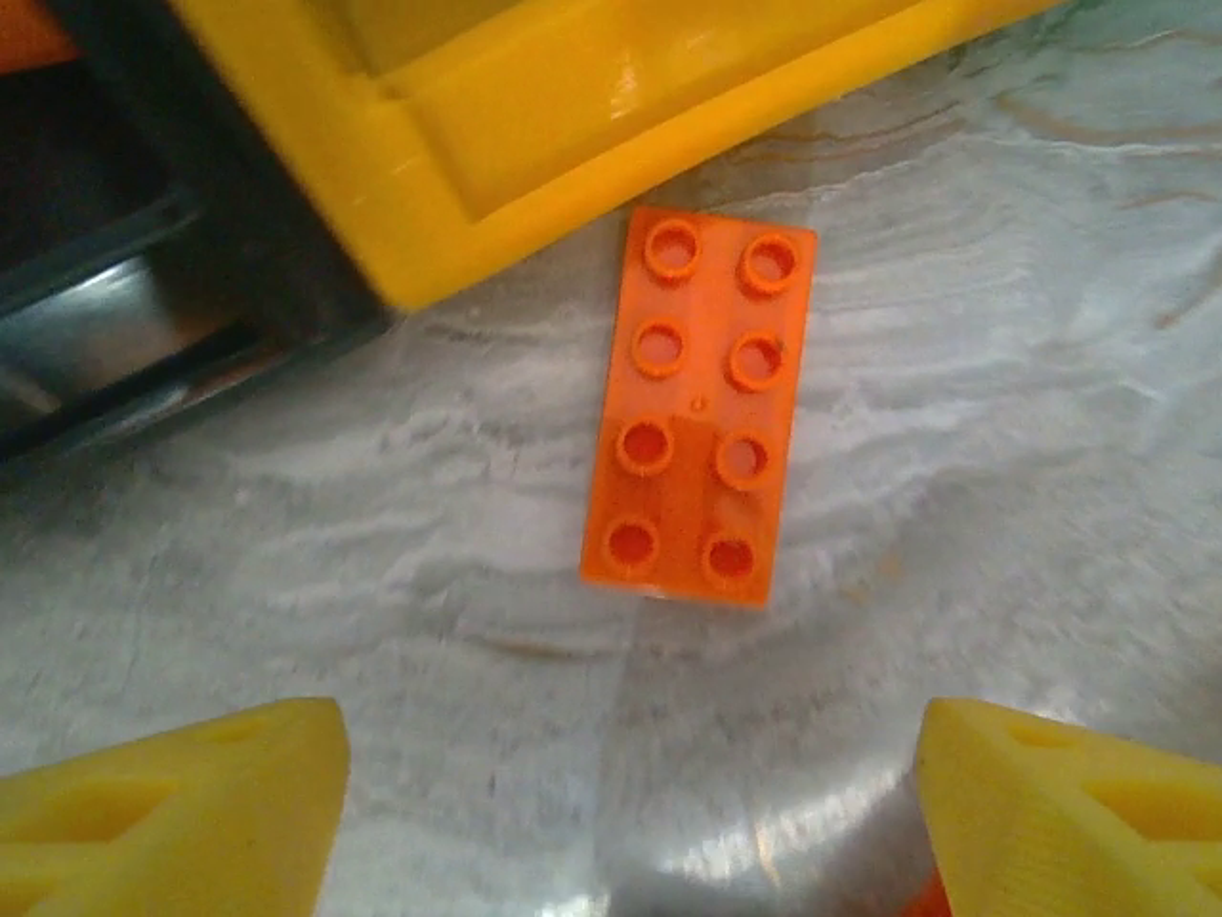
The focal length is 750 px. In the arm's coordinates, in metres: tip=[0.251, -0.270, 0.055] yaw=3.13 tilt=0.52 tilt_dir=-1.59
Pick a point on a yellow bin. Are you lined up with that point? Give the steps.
Yellow bin: pixel (455, 132)
Where the gripper would land: (629, 674)
Error right in the image ≈ -0.022 m
Error up in the image ≈ 0.075 m
Image right, in the arm's axes = (cos(yaw), sin(yaw)) = (cos(3.13), sin(3.13)) = (-1.000, 0.012)
Image up, in the arm's axes = (-sin(yaw), cos(yaw)) = (-0.012, -1.000)
Move = error right × image right + error up × image up = -0.022 × (-1.000, 0.012) + 0.075 × (-0.012, -1.000) = (0.021, -0.075) m
New position = tip + move = (0.251, -0.270) + (0.021, -0.075) = (0.272, -0.345) m
Distance to move = √(0.021² + (-0.075)²) = 0.078 m
Lined up (within 0.02 m)? 0.078 ≥ 0.02, so no
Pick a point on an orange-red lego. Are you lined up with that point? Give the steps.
Orange-red lego: pixel (707, 352)
Where the gripper would land: (629, 674)
Error right in the image ≈ 0.012 m
Error up in the image ≈ 0.055 m
Image right, in the arm's axes = (cos(yaw), sin(yaw)) = (cos(3.13), sin(3.13)) = (-1.000, 0.012)
Image up, in the arm's axes = (-sin(yaw), cos(yaw)) = (-0.012, -1.000)
Move = error right × image right + error up × image up = 0.012 × (-1.000, 0.012) + 0.055 × (-0.012, -1.000) = (-0.013, -0.055) m
New position = tip + move = (0.251, -0.270) + (-0.013, -0.055) = (0.238, -0.325) m
Distance to move = √((-0.013)² + (-0.055)²) = 0.057 m
Lined up (within 0.02 m)? 0.057 ≥ 0.02, so no
